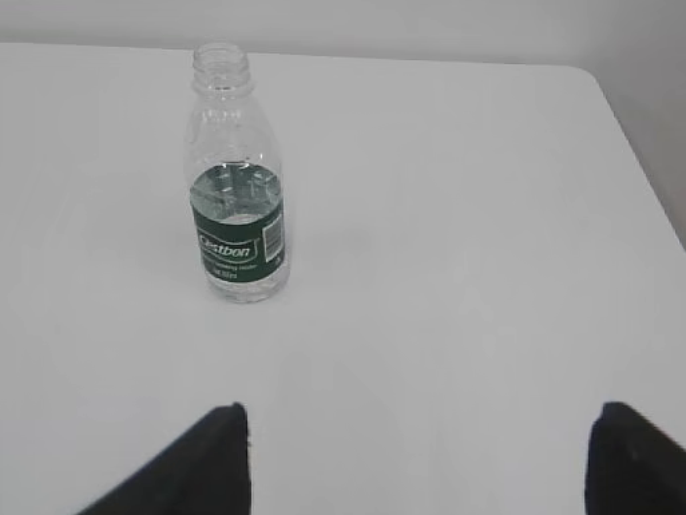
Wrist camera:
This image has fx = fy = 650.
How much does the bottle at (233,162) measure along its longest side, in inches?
6.3 inches
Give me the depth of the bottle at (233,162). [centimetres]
38.1 centimetres
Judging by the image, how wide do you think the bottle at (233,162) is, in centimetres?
5.4 centimetres
